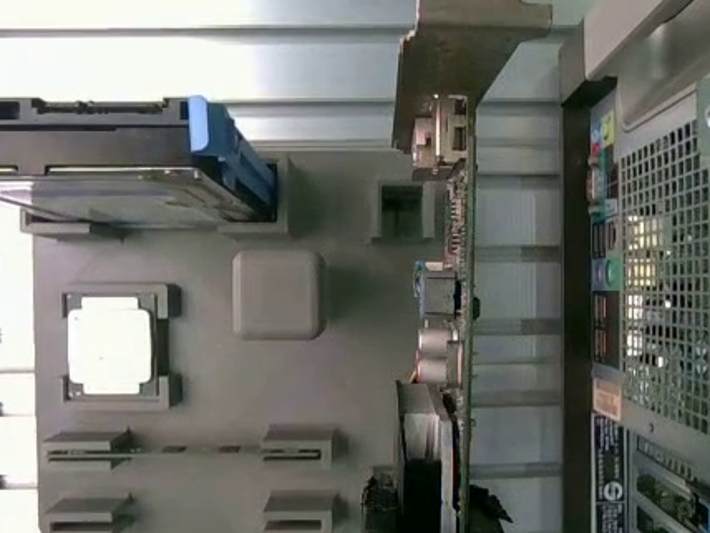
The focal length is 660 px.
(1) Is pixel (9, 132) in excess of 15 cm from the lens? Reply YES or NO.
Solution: YES.
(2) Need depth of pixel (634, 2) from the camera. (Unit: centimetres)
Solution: 24.7 cm.
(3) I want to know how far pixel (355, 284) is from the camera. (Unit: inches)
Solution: 13.8 in.
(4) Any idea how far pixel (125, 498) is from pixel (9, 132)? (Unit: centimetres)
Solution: 21.6 cm.
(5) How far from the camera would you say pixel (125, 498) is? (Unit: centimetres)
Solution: 34.6 cm.
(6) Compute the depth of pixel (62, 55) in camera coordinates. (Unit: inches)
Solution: 14.6 in.
